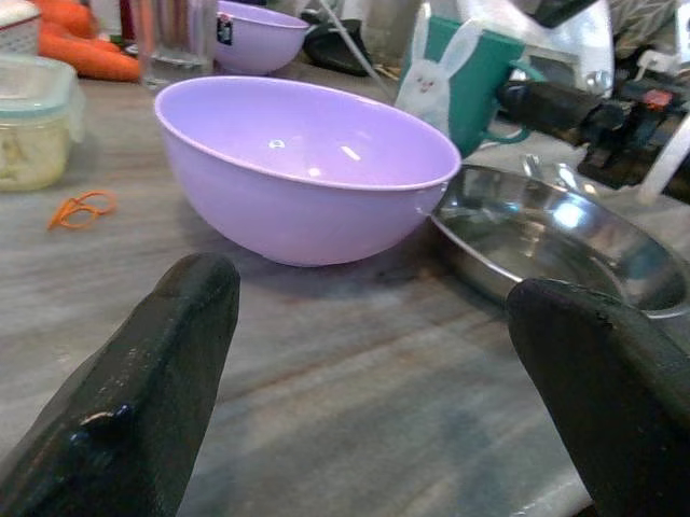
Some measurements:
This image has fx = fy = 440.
I'd like to know the width of the purple bowl. approximately 11.5cm
